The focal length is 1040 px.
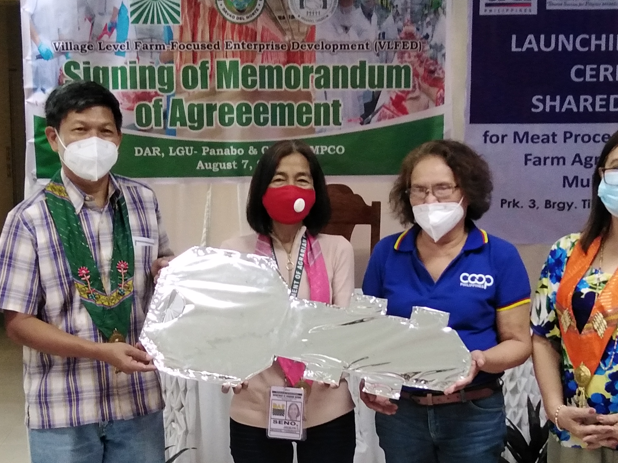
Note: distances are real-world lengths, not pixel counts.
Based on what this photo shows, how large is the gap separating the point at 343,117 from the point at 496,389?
1528 millimetres

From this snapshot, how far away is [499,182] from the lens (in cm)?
389

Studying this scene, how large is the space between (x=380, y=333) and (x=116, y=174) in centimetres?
128

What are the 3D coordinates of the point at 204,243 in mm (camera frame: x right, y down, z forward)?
(-381, 47, 3771)

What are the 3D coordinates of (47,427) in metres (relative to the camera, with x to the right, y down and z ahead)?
(-0.65, 0.49, 2.54)

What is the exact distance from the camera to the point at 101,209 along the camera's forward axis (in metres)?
2.61

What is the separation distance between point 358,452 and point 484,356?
1.43 meters

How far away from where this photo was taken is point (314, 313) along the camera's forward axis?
2.38m

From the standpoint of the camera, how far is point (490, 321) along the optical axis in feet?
8.25

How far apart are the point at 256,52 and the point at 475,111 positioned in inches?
32.7

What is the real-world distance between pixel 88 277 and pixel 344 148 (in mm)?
1490

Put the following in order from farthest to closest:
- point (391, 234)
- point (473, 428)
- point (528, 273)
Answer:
point (528, 273)
point (391, 234)
point (473, 428)

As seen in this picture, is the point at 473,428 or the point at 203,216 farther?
the point at 203,216

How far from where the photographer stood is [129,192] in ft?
8.79

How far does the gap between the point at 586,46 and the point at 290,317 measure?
79.7 inches

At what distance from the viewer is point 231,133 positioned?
377 centimetres

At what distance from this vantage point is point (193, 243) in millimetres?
3821

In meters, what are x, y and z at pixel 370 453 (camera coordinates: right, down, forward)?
(0.23, 0.81, 3.74)

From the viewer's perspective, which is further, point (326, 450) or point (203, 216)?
point (203, 216)

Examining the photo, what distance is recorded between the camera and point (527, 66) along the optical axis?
12.7ft

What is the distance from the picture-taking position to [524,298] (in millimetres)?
2533

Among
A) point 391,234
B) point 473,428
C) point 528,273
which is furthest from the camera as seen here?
point 528,273

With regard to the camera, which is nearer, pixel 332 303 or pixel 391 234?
pixel 332 303
